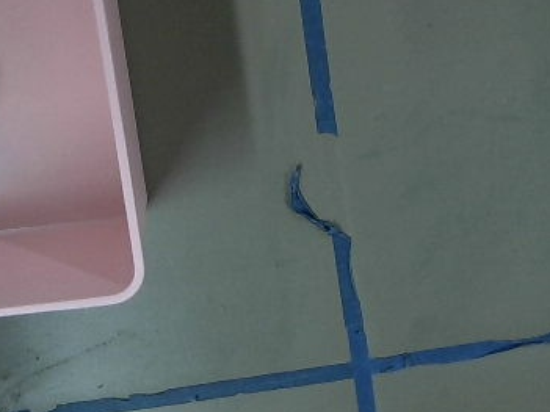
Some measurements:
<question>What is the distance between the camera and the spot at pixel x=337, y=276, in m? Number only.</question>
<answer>0.402</answer>
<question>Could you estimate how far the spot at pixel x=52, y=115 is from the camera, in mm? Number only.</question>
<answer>369</answer>
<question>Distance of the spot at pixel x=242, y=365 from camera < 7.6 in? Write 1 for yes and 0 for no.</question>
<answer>0</answer>
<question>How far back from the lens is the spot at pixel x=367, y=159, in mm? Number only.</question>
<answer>387</answer>
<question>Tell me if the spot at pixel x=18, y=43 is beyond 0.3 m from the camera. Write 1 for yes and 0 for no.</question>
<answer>1</answer>
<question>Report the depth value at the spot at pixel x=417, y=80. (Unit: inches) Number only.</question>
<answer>14.9</answer>
